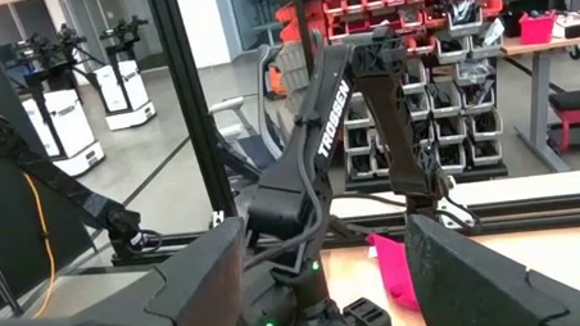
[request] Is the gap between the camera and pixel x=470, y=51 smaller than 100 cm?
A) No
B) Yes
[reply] A) No
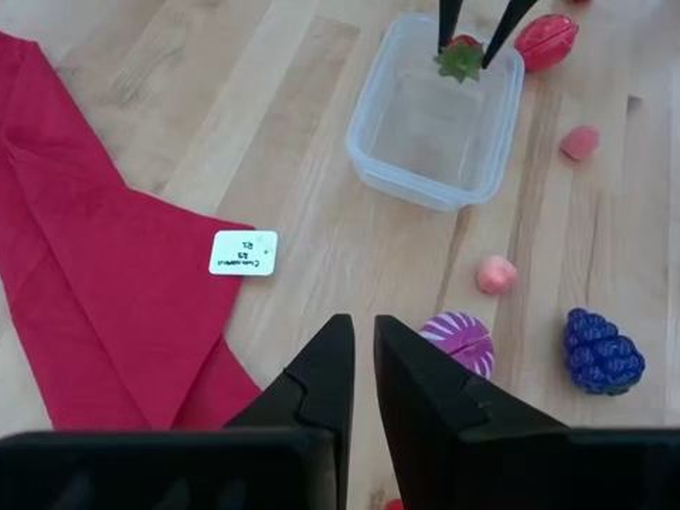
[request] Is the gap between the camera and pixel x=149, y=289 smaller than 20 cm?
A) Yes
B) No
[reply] B) No
